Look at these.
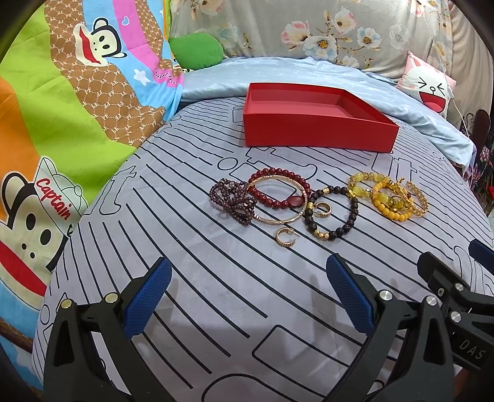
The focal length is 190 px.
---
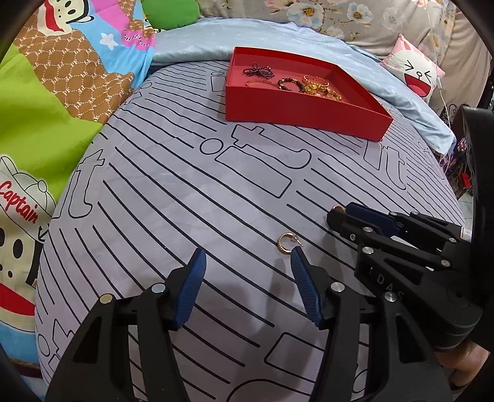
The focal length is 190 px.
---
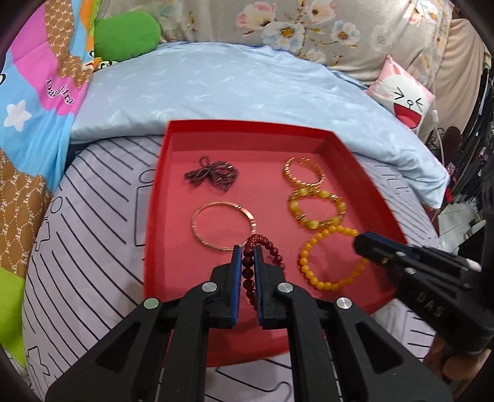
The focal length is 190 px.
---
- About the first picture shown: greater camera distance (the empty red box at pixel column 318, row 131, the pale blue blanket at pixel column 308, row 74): The pale blue blanket.
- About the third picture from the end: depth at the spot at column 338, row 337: 92 mm.
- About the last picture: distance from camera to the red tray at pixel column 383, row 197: 180 mm.
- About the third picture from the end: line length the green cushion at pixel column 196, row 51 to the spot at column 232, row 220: 1050 mm.
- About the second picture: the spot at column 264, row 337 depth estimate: 107 mm.
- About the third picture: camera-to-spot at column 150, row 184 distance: 201 mm.
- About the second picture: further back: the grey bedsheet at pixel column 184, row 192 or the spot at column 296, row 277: The grey bedsheet at pixel column 184, row 192.
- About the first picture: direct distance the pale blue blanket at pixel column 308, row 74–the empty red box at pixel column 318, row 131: 523 mm.
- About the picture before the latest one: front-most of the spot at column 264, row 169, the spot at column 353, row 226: The spot at column 353, row 226.
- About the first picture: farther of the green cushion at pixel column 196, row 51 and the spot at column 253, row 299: The green cushion at pixel column 196, row 51.
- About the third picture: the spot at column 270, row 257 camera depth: 167 mm.
